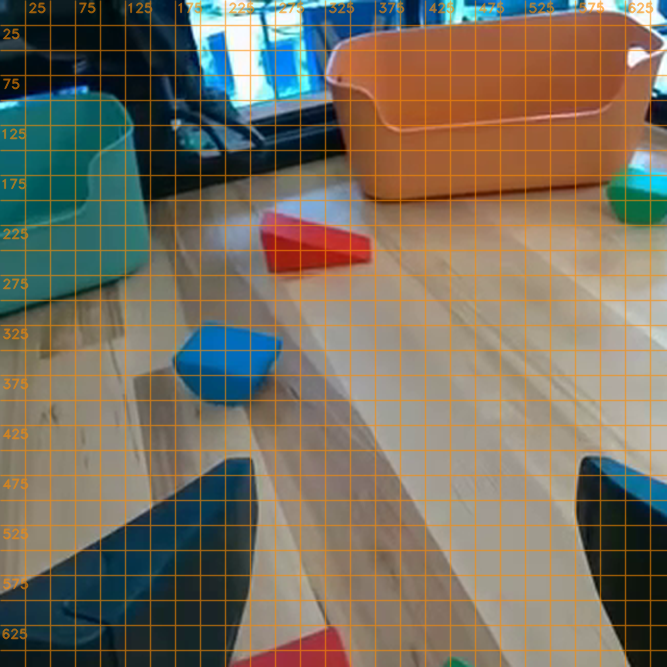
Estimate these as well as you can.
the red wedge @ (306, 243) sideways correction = left by 4.2 cm
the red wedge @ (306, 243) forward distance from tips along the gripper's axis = 27.7 cm
